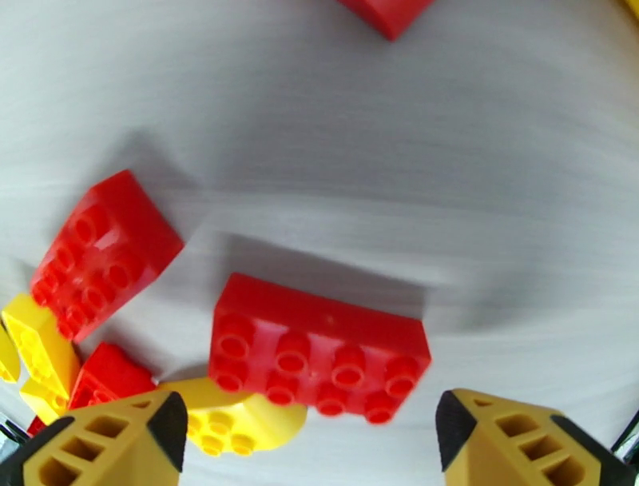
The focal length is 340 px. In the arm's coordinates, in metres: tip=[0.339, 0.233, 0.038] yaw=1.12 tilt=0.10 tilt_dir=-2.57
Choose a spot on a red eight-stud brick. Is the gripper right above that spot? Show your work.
Red eight-stud brick: at (320, 347)
Spot straight below the gripper: (325, 401)
Error right in the picture ~ -0.002 m
Error up in the picture ~ 0.019 m
Picture right, in the arm's axes = (cos(yaw), sin(yaw)) = (cos(1.12), sin(1.12)) = (0.436, 0.900)
Picture up, in the arm's axes = (-sin(yaw), cos(yaw)) = (-0.900, 0.436)
Move = error right * picture right + error up * picture up = -0.002 * (0.436, 0.900) + 0.019 * (-0.900, 0.436) = (-0.018, 0.006) m
Goal = tip + move = (0.339, 0.233) + (-0.018, 0.006) = (0.321, 0.239) m
Length of the move = sqrt((-0.018)**2 + 0.006**2) = 0.019 m
Lined up (within 0.02 m)? 0.019 < 0.02, so yes
